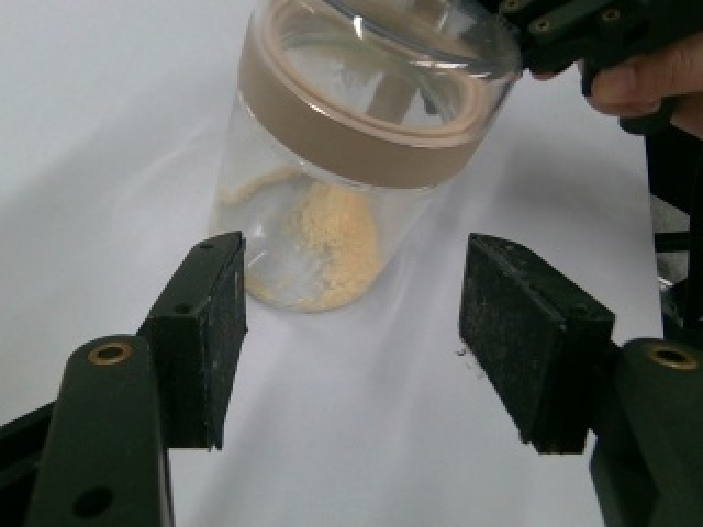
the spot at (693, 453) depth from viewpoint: 2.2 in
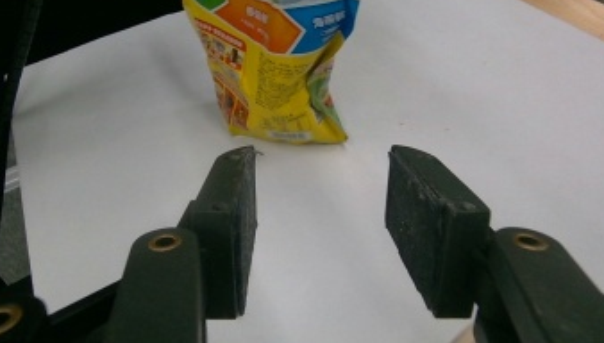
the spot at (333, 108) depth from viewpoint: 11.9 in
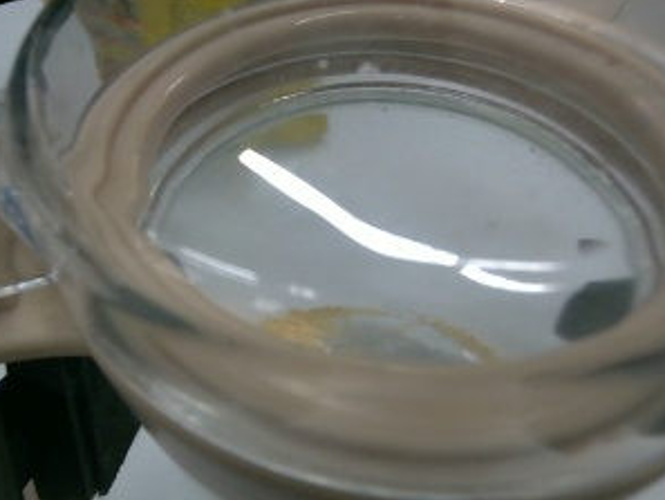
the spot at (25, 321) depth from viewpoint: 2.4 in
